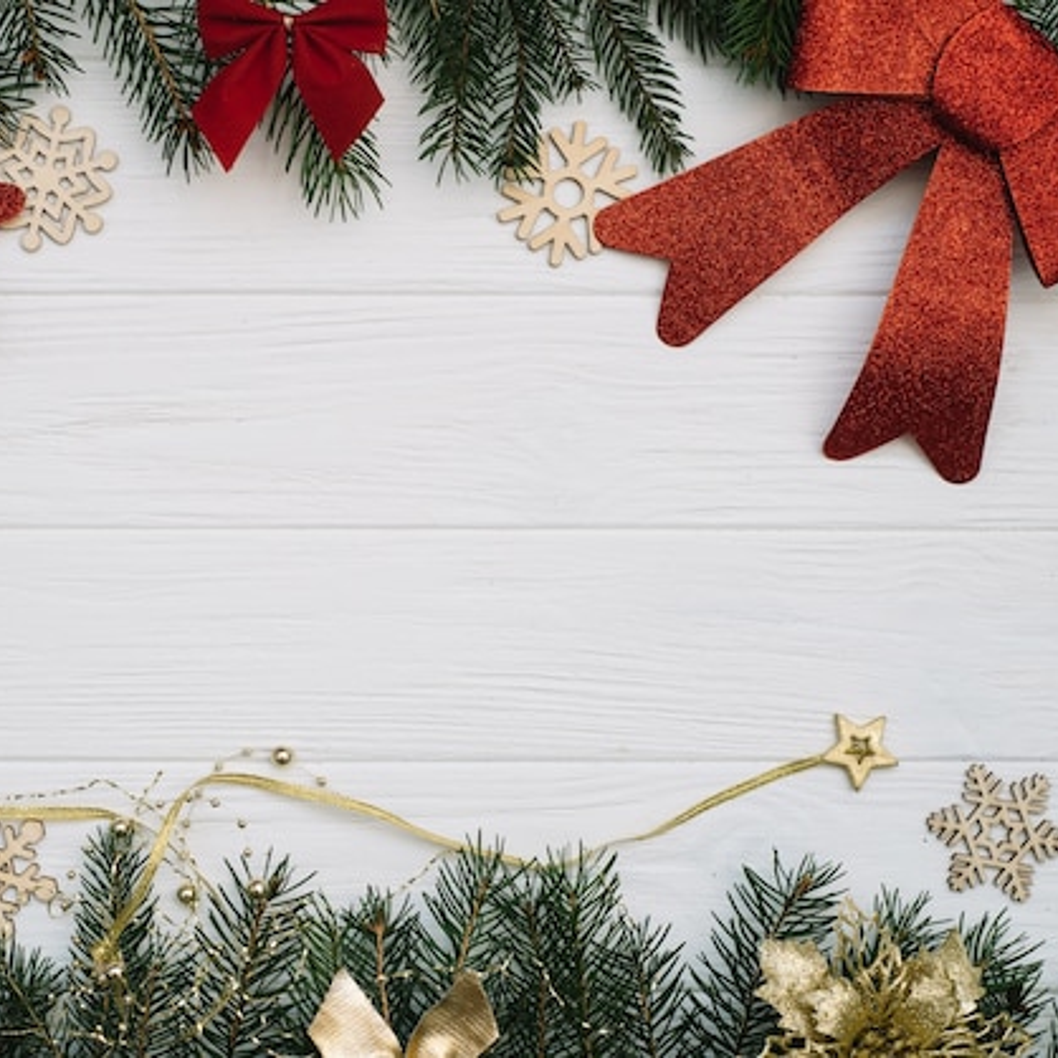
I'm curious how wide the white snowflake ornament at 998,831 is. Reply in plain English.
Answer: Probably around 0.040 meters.
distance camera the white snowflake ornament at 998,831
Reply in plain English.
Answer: 0.636 meters or so.
